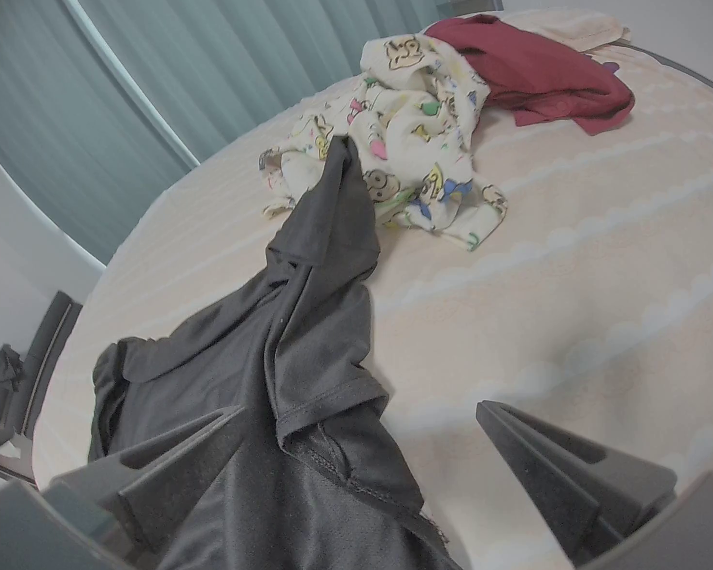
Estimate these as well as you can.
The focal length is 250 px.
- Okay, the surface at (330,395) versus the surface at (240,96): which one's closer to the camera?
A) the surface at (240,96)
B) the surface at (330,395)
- B) the surface at (330,395)
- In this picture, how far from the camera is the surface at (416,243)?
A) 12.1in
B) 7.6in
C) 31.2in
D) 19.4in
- B) 7.6in
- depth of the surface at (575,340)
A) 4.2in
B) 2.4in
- A) 4.2in
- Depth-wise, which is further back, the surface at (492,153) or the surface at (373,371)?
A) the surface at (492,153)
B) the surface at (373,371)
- A) the surface at (492,153)
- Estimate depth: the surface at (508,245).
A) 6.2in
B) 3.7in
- A) 6.2in
